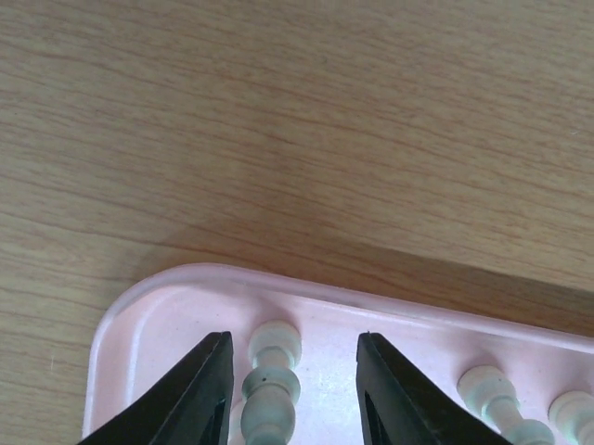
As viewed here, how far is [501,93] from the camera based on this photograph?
0.332ft

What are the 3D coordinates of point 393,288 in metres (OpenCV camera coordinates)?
(0.032, 0.020, 0.115)

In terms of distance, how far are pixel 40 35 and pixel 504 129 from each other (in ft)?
0.431

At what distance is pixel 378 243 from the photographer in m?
0.111

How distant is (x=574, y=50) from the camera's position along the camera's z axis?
99mm

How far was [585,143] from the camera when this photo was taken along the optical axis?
105 millimetres

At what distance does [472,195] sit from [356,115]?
0.042m

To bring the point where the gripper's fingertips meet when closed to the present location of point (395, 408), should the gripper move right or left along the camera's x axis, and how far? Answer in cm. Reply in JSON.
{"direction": "right", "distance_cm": 1.7}

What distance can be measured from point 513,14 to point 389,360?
0.314 ft

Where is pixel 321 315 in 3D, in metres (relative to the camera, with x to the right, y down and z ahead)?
(0.009, 0.029, 0.114)

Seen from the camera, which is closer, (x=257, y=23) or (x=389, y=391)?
(x=389, y=391)

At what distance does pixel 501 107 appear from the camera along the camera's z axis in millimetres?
102

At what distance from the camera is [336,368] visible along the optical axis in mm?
118

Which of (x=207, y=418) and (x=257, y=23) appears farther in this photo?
(x=257, y=23)

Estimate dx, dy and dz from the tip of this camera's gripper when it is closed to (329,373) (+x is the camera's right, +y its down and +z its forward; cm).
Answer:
(1.1, 1.4, 2.3)

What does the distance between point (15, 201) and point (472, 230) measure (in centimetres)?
13.8

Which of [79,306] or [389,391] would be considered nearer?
[389,391]

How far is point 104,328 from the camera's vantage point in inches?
4.06

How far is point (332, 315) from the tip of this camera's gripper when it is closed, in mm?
23

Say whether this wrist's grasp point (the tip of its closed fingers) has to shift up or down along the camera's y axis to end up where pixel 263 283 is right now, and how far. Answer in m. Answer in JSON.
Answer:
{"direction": "up", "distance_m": 0.017}

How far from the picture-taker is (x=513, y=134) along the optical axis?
104 millimetres

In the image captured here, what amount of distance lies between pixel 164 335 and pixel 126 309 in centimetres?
1.6

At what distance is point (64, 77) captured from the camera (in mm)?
99

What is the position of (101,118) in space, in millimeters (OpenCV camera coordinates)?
(-54, -30, 102)

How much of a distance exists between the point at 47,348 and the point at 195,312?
0.173 ft
